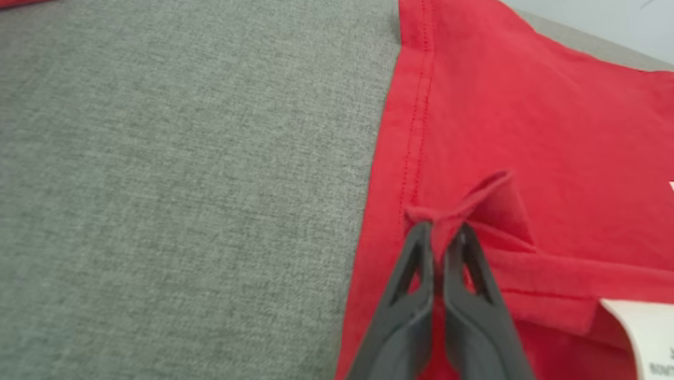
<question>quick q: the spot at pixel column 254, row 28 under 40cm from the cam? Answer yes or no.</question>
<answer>Yes.</answer>
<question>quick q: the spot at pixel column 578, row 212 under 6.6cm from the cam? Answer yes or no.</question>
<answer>No.</answer>
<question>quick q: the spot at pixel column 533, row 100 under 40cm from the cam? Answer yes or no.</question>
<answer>Yes.</answer>
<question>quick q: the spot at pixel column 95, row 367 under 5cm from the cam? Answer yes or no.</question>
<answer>No.</answer>
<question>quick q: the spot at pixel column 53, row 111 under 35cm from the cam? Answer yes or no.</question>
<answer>Yes.</answer>
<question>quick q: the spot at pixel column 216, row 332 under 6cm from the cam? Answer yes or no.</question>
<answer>No.</answer>
